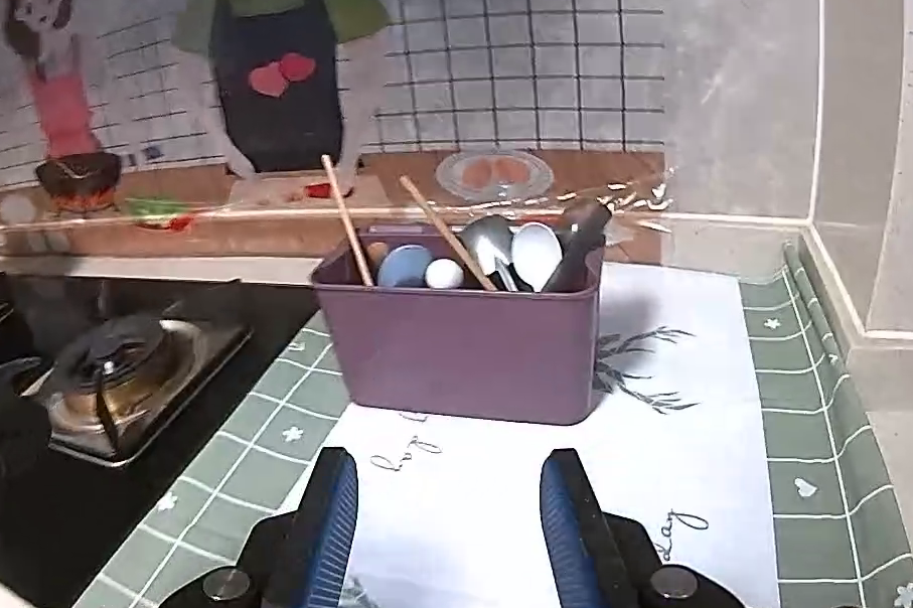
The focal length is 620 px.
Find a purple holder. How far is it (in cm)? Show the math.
Position in the image: (503, 355)
Endpoints: (329, 331), (596, 338)
Span in the image = √((596 − 329)² + (338 − 331)²) = 267 px
Real span ≈ 17.9 cm
Distance from the camera = focal length × real span ÷ span in the image = 620 × 17.9 ÷ 267 = 41.6 cm
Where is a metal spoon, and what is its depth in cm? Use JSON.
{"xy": [487, 238], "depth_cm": 43.0}
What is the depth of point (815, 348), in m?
0.418
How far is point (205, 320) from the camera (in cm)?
56.0
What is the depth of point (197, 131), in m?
0.682
